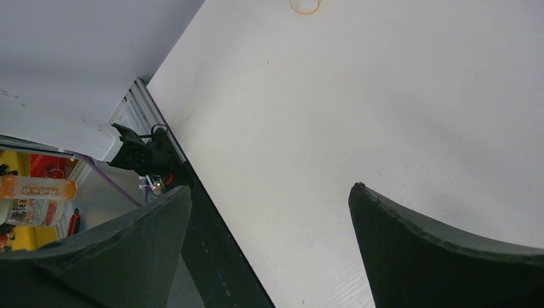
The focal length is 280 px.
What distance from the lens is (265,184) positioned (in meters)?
0.494

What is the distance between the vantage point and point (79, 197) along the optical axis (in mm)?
852

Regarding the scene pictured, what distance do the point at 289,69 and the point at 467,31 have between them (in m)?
0.269

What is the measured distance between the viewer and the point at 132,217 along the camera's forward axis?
0.321 ft

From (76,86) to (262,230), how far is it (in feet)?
2.095

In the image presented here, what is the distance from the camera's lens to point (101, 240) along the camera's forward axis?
76 millimetres

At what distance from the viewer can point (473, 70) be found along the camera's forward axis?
1.152 feet

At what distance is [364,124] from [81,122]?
1.525 ft

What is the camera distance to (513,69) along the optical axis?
0.329 meters

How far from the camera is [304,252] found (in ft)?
1.429

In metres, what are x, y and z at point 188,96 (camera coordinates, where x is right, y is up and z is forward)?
(-0.197, 0.140, 0.646)

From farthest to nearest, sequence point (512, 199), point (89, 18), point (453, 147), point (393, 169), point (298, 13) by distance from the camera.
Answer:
1. point (89, 18)
2. point (298, 13)
3. point (393, 169)
4. point (453, 147)
5. point (512, 199)

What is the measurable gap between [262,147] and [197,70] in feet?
0.904

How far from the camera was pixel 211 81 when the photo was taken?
2.005 feet

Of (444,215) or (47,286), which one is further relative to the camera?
(444,215)

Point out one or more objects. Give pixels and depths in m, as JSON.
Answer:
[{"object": "bottle label", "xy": [34, 189], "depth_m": 0.796}]

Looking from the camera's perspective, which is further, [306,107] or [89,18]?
[89,18]

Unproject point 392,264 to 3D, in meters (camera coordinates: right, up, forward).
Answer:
(0.042, -0.038, 0.096)
